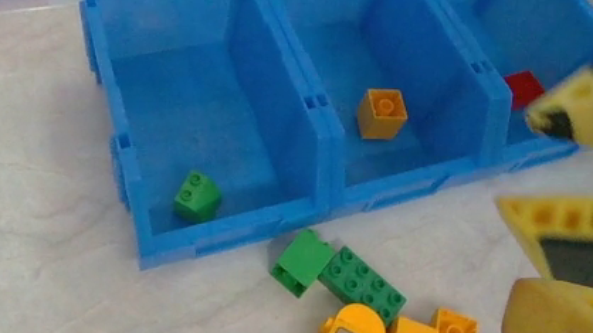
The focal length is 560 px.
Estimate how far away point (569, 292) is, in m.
0.082
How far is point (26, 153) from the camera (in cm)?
49.8
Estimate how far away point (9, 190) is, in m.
0.477
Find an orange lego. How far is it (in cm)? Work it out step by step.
Location: (380, 111)
Endpoints: (382, 89), (382, 139)
Size in pixels = 139 - 89 = 50 px
True size ≈ 4.7 cm
Depth = focal length × true size / size in pixels = 560 × 4.7 / 50 = 52.6 cm
